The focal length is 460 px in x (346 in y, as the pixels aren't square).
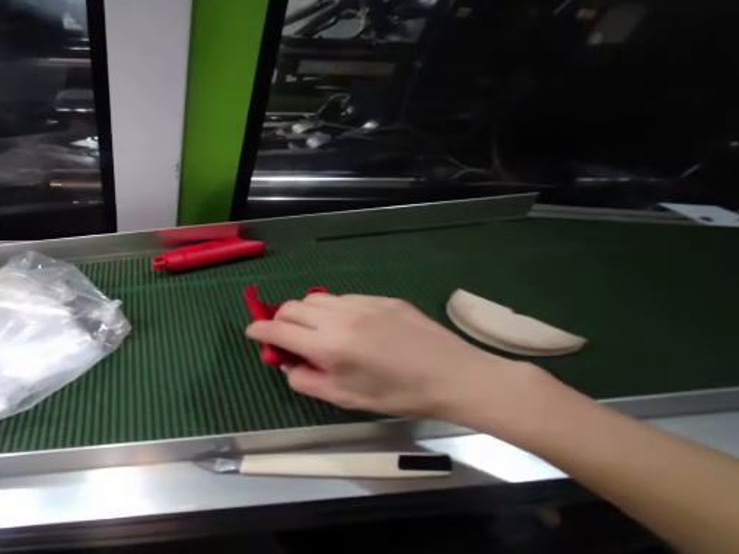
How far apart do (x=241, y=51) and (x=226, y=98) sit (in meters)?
0.061

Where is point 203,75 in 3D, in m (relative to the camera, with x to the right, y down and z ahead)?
(-0.166, -0.290, 0.465)

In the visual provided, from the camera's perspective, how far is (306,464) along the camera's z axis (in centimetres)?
30.6

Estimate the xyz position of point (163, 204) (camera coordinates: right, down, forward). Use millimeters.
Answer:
(-246, -124, 541)

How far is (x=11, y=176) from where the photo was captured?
600 millimetres

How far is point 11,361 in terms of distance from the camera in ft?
1.024

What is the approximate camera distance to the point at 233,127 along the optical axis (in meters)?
0.529

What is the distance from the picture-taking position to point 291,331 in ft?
0.965

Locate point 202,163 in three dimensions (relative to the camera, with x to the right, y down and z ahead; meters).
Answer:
(-0.196, -0.189, 0.547)

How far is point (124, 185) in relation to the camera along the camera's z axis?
49.8cm

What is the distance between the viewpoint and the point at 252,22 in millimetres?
450

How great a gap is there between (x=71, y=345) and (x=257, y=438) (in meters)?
0.186

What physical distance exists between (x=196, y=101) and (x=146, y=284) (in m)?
0.281

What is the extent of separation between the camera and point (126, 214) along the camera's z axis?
1.736ft

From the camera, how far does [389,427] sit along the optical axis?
1.167ft
